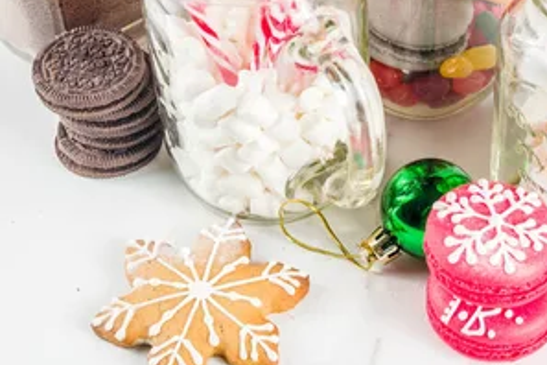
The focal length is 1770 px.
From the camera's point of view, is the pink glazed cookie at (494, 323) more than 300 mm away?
Yep
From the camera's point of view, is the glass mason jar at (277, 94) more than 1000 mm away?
Nope
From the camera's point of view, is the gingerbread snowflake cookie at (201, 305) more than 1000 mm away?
Nope
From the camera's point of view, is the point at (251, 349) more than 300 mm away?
Yep
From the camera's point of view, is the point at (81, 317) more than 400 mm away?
Yep
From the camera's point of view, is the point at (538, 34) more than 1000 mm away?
Nope
